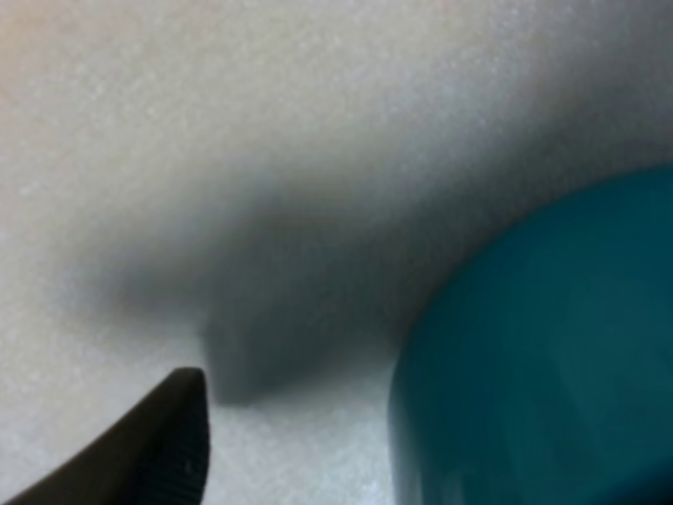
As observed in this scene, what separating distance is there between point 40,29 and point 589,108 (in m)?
0.095

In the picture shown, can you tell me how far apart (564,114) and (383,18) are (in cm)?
3.6

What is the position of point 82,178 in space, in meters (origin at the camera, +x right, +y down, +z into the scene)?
(-0.047, -0.013, 0.120)

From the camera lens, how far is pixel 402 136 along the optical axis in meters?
0.115

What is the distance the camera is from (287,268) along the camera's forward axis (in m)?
0.126

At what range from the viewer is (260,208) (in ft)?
0.398

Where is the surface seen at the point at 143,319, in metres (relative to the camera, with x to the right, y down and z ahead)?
(-0.039, 0.015, 0.132)

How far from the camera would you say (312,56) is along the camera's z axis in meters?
0.110

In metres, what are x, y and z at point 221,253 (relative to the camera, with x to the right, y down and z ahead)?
(-0.022, 0.001, 0.125)

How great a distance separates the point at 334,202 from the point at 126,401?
6.4cm

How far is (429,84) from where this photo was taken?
4.39 inches

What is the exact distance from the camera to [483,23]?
10.7 cm

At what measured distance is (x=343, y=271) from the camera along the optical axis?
12.6cm

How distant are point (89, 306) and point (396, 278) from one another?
6.2cm

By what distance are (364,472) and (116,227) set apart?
0.076m

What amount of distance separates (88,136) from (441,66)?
0.209ft

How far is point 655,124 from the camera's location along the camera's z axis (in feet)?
0.370

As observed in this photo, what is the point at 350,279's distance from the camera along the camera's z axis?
0.415 ft
